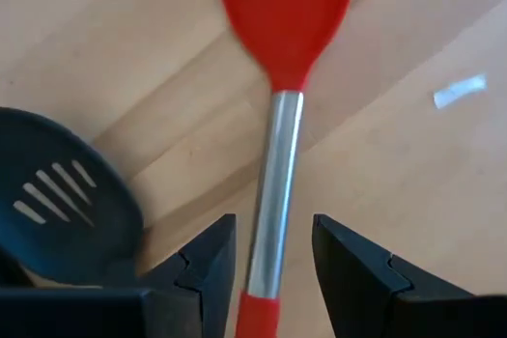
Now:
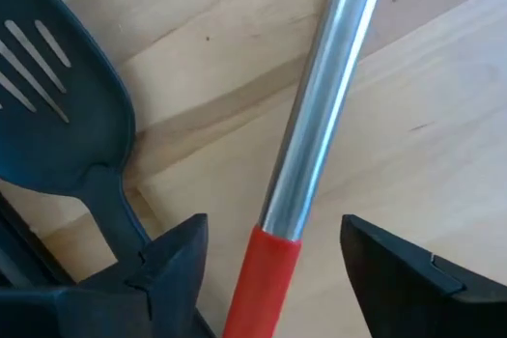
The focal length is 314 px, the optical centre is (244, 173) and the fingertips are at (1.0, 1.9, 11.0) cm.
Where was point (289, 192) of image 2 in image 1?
[264, 255]
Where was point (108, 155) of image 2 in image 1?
[123, 248]
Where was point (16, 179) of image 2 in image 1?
[52, 274]
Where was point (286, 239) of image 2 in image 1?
[267, 297]
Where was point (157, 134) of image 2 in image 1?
[161, 227]
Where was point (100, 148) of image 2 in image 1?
[117, 243]
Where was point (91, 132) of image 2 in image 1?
[110, 232]
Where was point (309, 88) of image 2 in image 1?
[266, 176]
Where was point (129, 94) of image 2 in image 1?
[137, 199]
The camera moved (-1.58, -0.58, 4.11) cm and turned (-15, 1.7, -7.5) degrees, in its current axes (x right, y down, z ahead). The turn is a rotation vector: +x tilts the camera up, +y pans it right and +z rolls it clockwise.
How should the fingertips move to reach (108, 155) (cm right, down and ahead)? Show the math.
Match in image 1: (123, 248)
Lens distortion: small
Corrected for the turn = (123, 248) rotated by (15, -1.7, 7.5) degrees = (111, 148)
Disparity in y = 148 - 155 = -7 px, too small to triangulate
Depth by eye ≈ 12.9 cm
Right of the camera = (x - centre x) · depth / focal length = (108 - 244) · 12.9 / 314 = -5.6 cm
Down from the camera = (y - centre y) · depth / focal length = (155 - 173) · 12.9 / 314 = -0.7 cm
Offset = (right, down, depth) - fingertips = (-5.6, -0.7, 12.9) - (1.0, 1.9, 11.0) = (-6.6, -2.6, 1.9) cm
Between the fingers? no
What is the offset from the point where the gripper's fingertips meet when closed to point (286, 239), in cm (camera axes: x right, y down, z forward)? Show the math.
Match in image 1: (267, 297)
Lens distortion: small
Corrected for the turn = (267, 297) rotated by (15, -1.7, 7.5) degrees = (246, 210)
Disparity in x = 246 - 286 = -40 px
Pixels from centre = 246 - 244 = 2 px
Depth = (focal length · move right - pixels from centre · move ahead) / disparity = (314 · (-1.58) - 2 · 4.11) / (-40) = (-496.12 - 8.22) / (-40) = -504.34 / (-40) = 12.6 cm
Right of the camera = (x - centre x) · depth / focal length = (286 - 244) · 12.6 / 314 = 1.7 cm
Down from the camera = (y - centre y) · depth / focal length = (239 - 173) · 12.6 / 314 = 2.6 cm
Offset = (right, down, depth) - fingertips = (1.7, 2.6, 12.6) - (1.0, 1.9, 11.0) = (0.7, 0.7, 1.6) cm
Between the fingers? maybe
